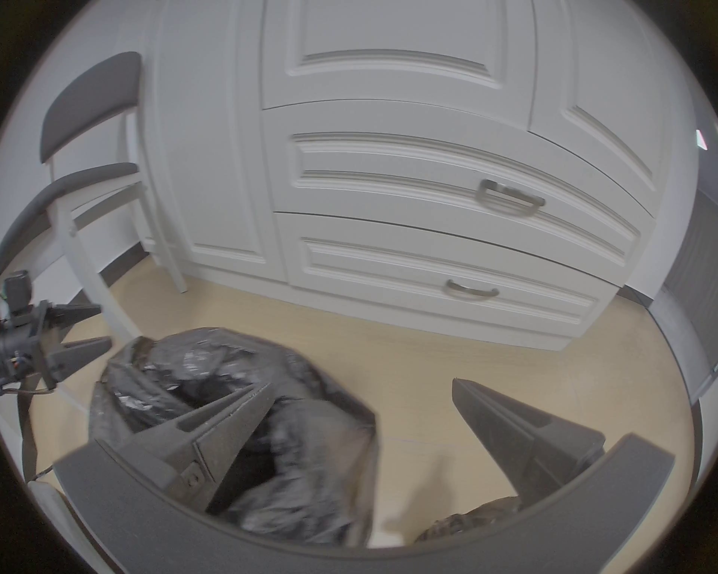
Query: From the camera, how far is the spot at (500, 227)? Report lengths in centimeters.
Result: 25.9 cm
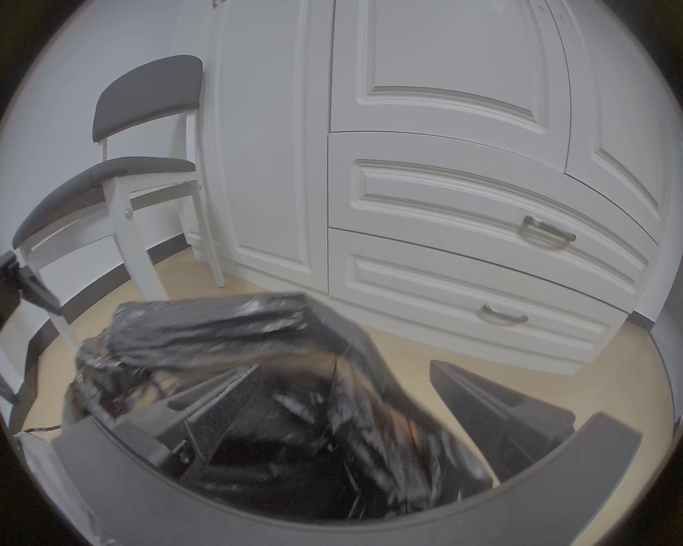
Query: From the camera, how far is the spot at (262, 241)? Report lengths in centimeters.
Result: 48.5 cm
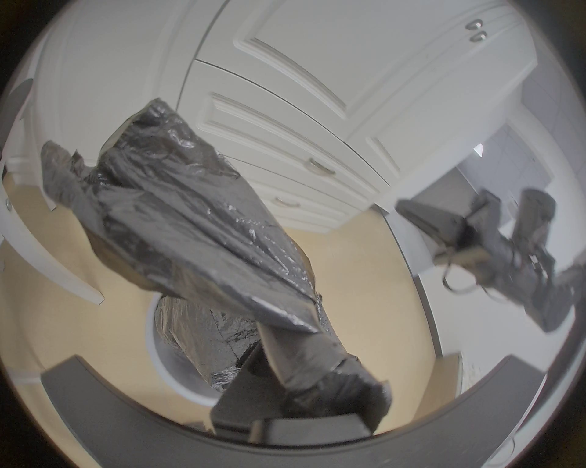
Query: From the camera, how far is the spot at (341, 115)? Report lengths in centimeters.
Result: 31.6 cm
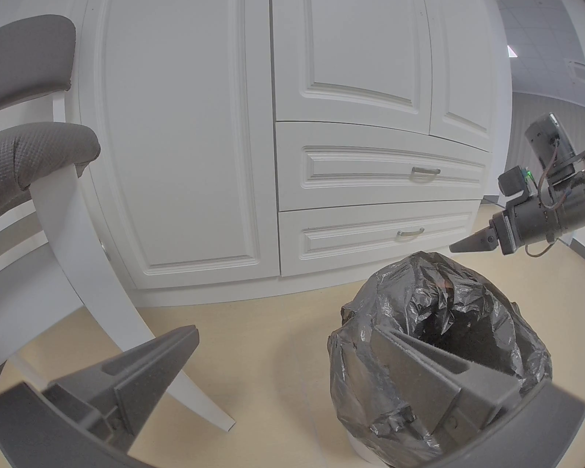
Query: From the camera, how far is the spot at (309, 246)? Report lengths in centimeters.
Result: 46.8 cm
